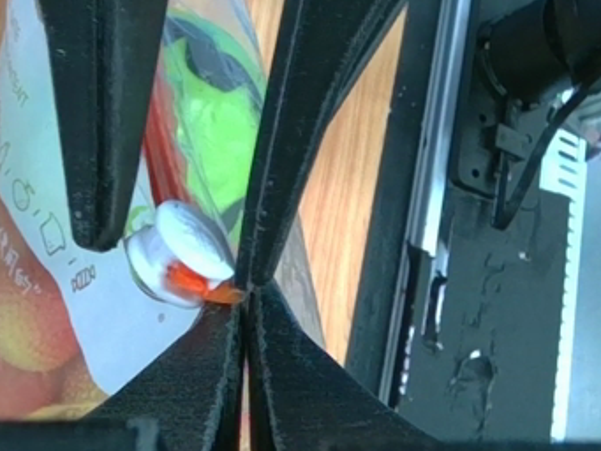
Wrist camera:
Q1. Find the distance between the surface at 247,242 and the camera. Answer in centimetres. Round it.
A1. about 12cm

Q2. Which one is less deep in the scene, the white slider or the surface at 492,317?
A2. the white slider

